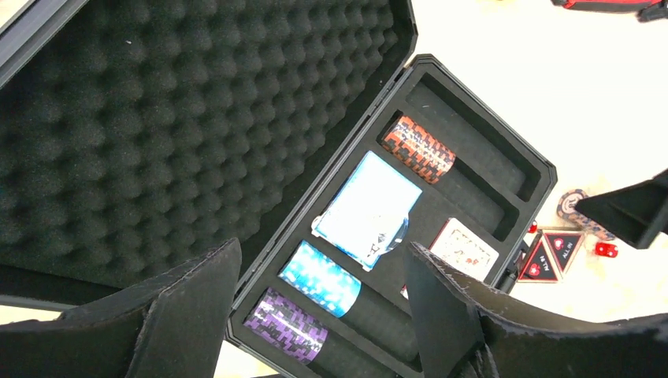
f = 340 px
(1) Check the distance from my fingertips to the case at <198, 113>.
A) 13.4 cm
B) 6.7 cm
Solution: A) 13.4 cm
